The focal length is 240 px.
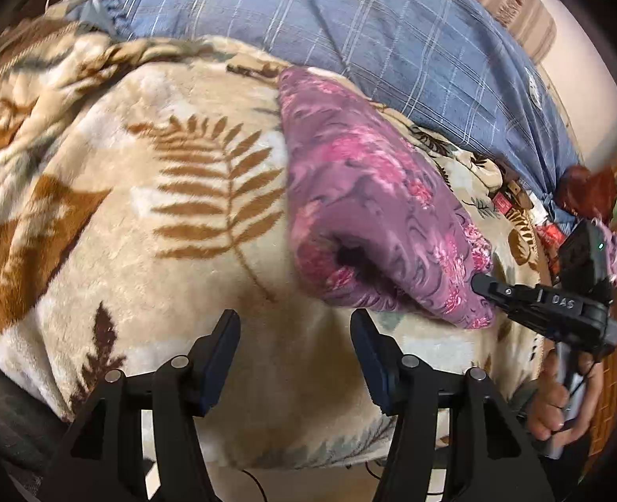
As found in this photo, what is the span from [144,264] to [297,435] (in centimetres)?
13.2

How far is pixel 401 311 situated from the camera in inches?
6.66

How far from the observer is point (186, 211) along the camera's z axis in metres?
0.137

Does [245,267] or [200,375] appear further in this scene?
[245,267]

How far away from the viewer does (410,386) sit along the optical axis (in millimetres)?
65

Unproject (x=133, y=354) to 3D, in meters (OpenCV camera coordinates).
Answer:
(-0.092, 0.055, 0.095)

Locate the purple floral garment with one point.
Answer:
(369, 198)

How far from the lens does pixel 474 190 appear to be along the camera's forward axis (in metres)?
0.391

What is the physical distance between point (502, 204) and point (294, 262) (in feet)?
1.789

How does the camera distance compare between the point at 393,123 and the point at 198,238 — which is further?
the point at 393,123

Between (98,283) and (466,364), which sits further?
(466,364)

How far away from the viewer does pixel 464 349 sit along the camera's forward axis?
0.616 feet

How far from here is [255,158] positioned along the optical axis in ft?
0.578

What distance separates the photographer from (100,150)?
0.404ft

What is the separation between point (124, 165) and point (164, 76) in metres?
0.123

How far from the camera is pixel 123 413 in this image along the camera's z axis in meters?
0.045

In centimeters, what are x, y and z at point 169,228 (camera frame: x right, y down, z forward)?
(-8.3, -1.4, 12.8)

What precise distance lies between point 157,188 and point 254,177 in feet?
0.228
